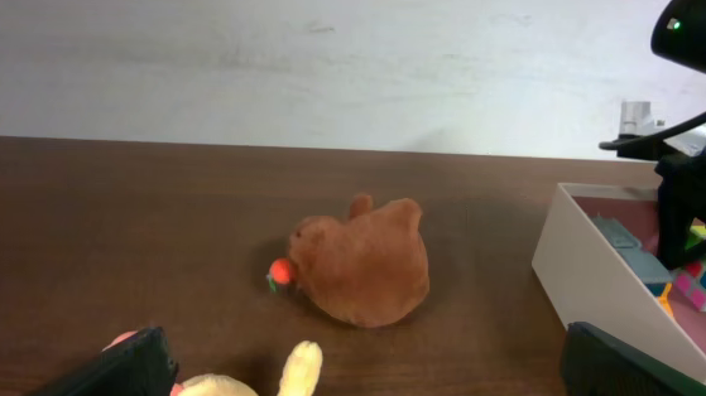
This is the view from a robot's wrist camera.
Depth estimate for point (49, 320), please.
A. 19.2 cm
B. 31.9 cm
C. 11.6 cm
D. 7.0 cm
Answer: B
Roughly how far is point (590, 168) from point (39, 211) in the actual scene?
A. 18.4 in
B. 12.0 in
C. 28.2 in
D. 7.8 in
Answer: C
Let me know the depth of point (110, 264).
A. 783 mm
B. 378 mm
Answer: B
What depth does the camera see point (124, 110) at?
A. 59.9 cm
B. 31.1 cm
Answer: A
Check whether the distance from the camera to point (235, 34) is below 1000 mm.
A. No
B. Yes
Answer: B
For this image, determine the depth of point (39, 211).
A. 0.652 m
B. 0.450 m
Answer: B
